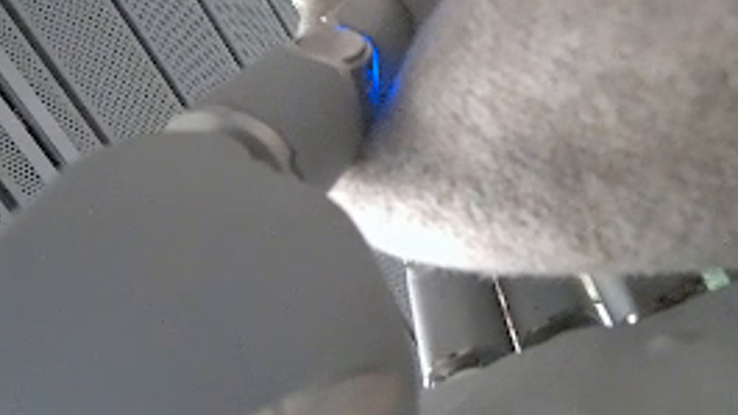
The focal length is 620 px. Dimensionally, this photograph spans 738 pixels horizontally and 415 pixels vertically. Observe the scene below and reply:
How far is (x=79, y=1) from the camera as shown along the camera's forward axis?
4.532 feet

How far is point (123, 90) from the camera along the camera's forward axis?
1408mm

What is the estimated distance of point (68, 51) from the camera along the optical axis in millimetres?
1348

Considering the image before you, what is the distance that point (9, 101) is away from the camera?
49.55 inches

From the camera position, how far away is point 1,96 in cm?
125.2

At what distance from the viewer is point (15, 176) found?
48.91 inches

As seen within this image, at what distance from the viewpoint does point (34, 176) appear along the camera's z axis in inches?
49.72
